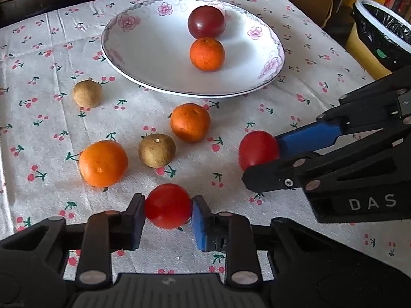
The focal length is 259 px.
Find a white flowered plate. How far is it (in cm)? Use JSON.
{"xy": [152, 56], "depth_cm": 25.6}
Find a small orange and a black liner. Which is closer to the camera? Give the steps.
Small orange: at (207, 54), depth ≈ 22.5 cm
Black liner: at (374, 39), depth ≈ 41.5 cm
Comparison: 22.5 < 41.5
Closer: small orange
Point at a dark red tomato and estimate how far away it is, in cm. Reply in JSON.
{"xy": [207, 22], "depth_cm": 25.0}
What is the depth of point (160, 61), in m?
0.252
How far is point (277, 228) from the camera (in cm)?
9.1
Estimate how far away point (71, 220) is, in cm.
15.9
